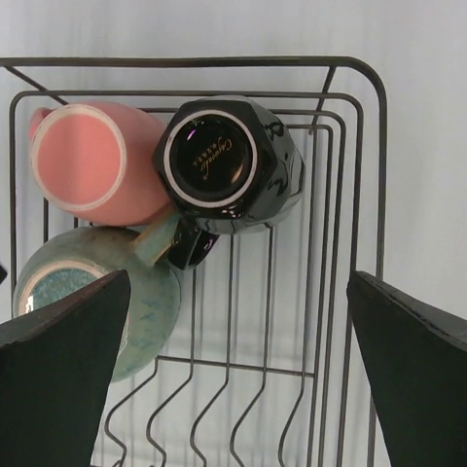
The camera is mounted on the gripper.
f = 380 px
Operator: To get the black cup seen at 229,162 over to the rack seen at 308,417, would it have to go right or left in the image?
Robot: right
Operator: right or left: where does the rack seen at 308,417 have to go to get to the pink mug?
Robot: left
Operator: If the pink mug were pushed to the rack seen at 308,417, would it move closer to the viewer or farther from the viewer?
Robot: farther
